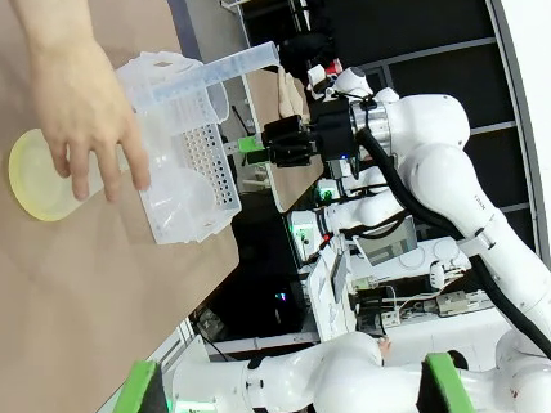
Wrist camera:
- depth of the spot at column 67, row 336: 0.46 meters.
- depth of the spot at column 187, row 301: 0.73 meters.
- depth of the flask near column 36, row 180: 0.47 meters.
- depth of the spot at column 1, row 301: 0.39 meters.
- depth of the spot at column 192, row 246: 0.80 meters.
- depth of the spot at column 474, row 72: 4.41 meters.
